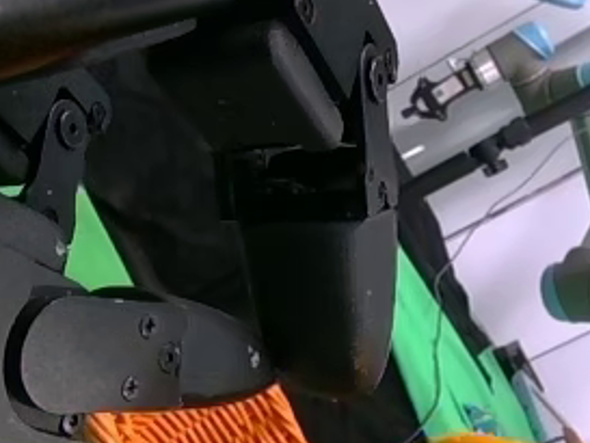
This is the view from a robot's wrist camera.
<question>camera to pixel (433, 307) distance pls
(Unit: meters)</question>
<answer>Approximately 1.159 meters</answer>
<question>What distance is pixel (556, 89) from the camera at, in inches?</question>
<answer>Approximately 59.0 inches</answer>
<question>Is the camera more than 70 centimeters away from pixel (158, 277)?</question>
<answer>Yep</answer>
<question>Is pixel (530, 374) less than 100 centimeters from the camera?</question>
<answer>Nope</answer>
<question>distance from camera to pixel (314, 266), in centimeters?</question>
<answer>Approximately 15.2 centimeters</answer>
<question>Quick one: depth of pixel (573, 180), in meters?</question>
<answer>Approximately 1.990 meters</answer>
